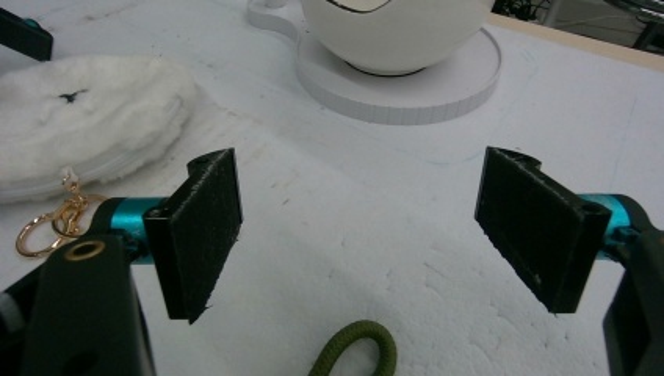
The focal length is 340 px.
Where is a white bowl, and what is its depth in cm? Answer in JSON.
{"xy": [392, 32], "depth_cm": 20.2}
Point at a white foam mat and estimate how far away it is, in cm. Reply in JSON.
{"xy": [376, 195], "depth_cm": 19.8}
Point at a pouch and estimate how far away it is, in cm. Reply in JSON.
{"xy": [85, 127], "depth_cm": 20.5}
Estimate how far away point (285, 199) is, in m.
0.198
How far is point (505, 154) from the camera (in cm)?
9.9
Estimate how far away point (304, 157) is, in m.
0.220
